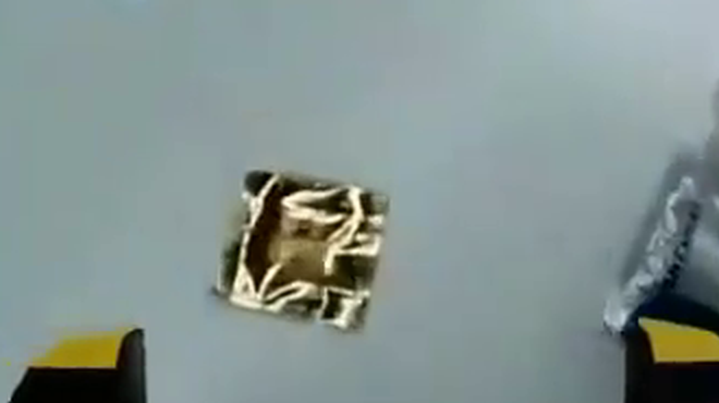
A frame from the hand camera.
Width-wise, the gold foil packet seen at column 303, row 247 comes in at 6.2cm.
